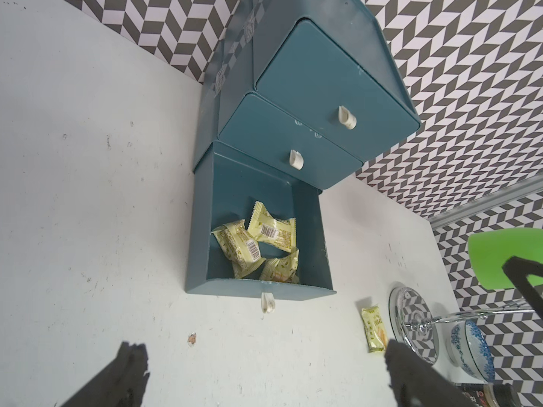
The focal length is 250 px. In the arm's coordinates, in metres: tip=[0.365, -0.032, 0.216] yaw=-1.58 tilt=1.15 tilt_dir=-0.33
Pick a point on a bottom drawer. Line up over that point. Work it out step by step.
Bottom drawer: at (233, 179)
Spot straight below the gripper: (124, 366)
Error right in the image ≈ 0.102 m
Error up in the image ≈ 0.244 m
Image right, in the arm's axes = (cos(yaw), sin(yaw)) = (cos(-1.58), sin(-1.58)) = (-0.009, -1.000)
Image up, in the arm's axes = (-sin(yaw), cos(yaw)) = (1.000, -0.009)
Move = error right × image right + error up × image up = 0.102 × (-0.009, -1.000) + 0.244 × (1.000, -0.009) = (0.243, -0.104) m
New position = tip + move = (0.365, -0.032) + (0.243, -0.104) = (0.608, -0.136) m
Length of the move = √(0.243² + (-0.104)²) = 0.264 m
Lined up before the move (within 0.02 m)? 0.264 ≥ 0.02, so no
